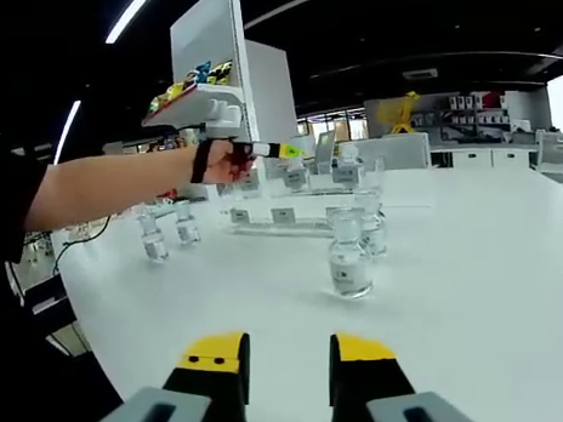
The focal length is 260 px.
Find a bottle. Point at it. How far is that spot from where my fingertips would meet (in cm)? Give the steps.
Where the fingertips would meet: pixel (314, 315), depth ≈ 12.8 cm
Bottle: pixel (348, 256), depth ≈ 24.3 cm
Forward = object depth - fingertip depth = 24.3 - 12.8 = 11.5 cm
Right of the fingertips ≈ 4.3 cm
Down from the fingertips ≈ -1.1 cm
Total distance = sqrt(forward^2 + right^2 + down^2) = sqrt(11.5^2 + 4.3^2 + (-1.1)^2) = 12.3 cm
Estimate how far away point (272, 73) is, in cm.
329.0
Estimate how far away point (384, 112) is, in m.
2.52
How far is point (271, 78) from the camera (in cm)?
326.9
